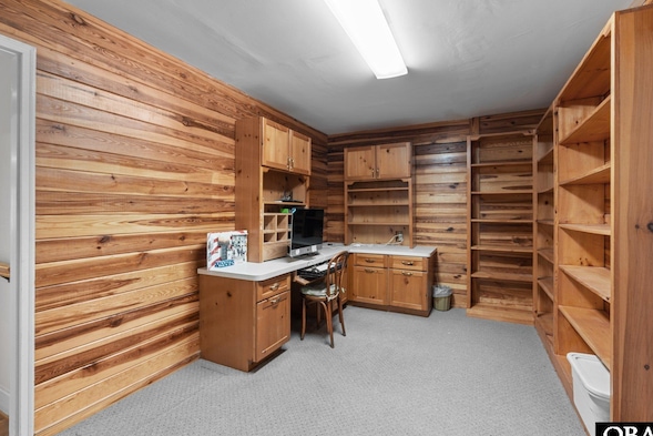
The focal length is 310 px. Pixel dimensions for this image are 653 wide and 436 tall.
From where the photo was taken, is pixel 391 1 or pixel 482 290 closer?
pixel 391 1

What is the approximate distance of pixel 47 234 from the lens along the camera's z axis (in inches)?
69.7

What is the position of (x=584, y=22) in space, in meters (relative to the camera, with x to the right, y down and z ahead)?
(1.69, -1.28, 2.02)

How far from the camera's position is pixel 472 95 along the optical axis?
3337 mm

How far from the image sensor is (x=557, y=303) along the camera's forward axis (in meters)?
2.53

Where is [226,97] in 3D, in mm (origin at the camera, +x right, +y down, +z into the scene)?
(-973, -1179, 2988)

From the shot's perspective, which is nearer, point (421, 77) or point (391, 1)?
point (391, 1)

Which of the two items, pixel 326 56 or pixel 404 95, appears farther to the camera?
pixel 404 95

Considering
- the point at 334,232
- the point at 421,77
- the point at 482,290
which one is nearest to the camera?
the point at 421,77

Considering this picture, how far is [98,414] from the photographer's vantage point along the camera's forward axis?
6.58ft

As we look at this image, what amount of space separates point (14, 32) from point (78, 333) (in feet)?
5.66

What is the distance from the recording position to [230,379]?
2433 millimetres

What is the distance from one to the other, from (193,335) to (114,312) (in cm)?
76

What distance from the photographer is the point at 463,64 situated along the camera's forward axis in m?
2.63

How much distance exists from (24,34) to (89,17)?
407 millimetres

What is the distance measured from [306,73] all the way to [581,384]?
9.82 ft

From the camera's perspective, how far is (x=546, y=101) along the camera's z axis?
3.52 m

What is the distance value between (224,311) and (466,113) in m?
3.62

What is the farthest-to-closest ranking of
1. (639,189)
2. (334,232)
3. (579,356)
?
(334,232)
(579,356)
(639,189)

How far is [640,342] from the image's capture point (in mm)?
1347

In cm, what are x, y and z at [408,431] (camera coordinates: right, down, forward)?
(49, 126, 189)

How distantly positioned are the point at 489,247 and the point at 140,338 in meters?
3.67

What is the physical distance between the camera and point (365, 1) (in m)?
1.73
